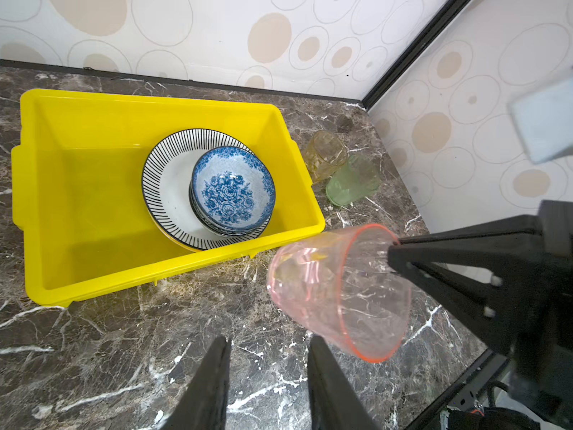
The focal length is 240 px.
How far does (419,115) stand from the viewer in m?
0.745

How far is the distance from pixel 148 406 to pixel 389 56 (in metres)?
0.920

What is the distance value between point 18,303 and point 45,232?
0.364 ft

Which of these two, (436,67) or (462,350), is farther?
(436,67)

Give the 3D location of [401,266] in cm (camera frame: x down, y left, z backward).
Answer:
(3.6, -8.5, -18.7)

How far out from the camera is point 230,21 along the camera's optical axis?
47.8 cm

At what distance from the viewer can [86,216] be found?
32.0 cm

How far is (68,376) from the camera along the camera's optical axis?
0.844 ft

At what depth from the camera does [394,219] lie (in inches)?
25.42

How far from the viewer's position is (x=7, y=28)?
345mm

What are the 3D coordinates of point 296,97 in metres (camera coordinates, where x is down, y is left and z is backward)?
(-0.300, -0.024, -0.663)

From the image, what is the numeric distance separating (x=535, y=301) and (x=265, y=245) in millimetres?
254

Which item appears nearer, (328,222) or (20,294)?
(20,294)

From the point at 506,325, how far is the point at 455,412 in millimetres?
456

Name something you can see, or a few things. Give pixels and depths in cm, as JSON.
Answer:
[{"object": "striped-rim plate", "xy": [169, 186], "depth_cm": 35.7}, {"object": "blue-floral bowl", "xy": [231, 190], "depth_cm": 36.3}]

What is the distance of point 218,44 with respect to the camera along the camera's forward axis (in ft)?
1.662

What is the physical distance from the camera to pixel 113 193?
34.7 centimetres

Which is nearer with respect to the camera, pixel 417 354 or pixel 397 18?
pixel 417 354
